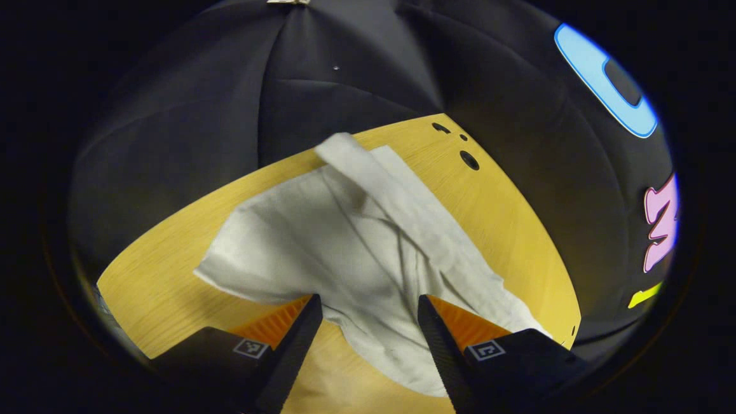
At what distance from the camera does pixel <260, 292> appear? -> 0.120 m
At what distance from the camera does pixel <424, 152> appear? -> 0.328 m
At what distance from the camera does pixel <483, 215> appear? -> 0.313 m
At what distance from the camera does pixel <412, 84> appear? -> 0.432 m
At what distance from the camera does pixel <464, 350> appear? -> 0.063 m
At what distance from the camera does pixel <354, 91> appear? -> 0.469 m
